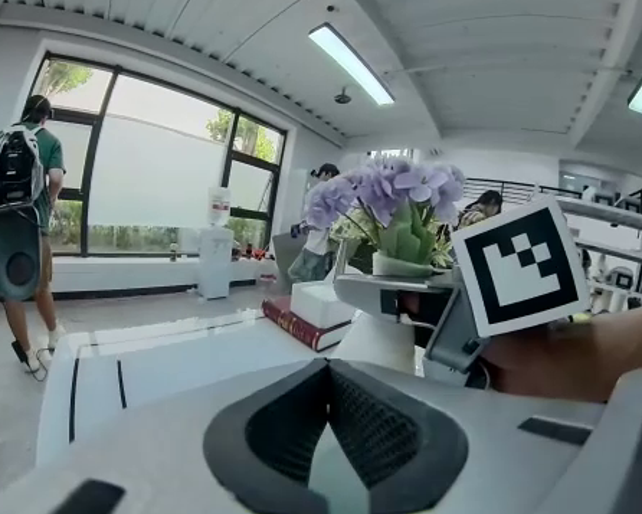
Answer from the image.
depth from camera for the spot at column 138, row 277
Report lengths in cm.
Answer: ~205.2 cm
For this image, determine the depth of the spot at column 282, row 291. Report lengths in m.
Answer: ~2.880 m
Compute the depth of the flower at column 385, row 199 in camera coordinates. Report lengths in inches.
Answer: ~6.7 in
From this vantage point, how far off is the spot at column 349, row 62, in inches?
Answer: ~58.8 in
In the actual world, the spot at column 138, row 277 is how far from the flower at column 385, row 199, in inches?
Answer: ~111.9 in
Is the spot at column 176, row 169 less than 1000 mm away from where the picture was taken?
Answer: No
